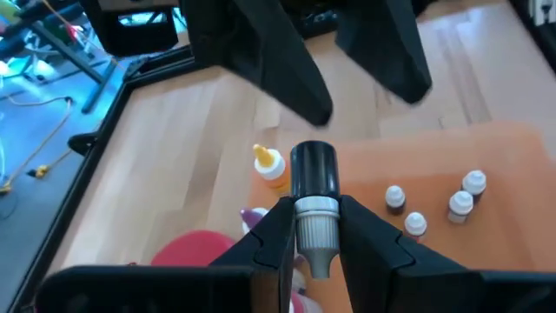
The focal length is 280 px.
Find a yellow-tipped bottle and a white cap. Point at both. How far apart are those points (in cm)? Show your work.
Yellow-tipped bottle: pixel (271, 164), depth ≈ 26.6 cm
White cap: pixel (415, 222), depth ≈ 24.5 cm
Difference across the image ≈ 13.6 cm
Depth difference = 26.6 − 24.5 = 2.1 cm
Straight-line distance = √(difference across the image² + depth difference²) = √(13.6² + 2.1²) = 13.8 cm
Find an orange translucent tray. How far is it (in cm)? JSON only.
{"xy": [502, 240], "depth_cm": 25.0}
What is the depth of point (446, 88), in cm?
35.5
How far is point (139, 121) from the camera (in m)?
0.58
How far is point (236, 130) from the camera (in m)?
0.46
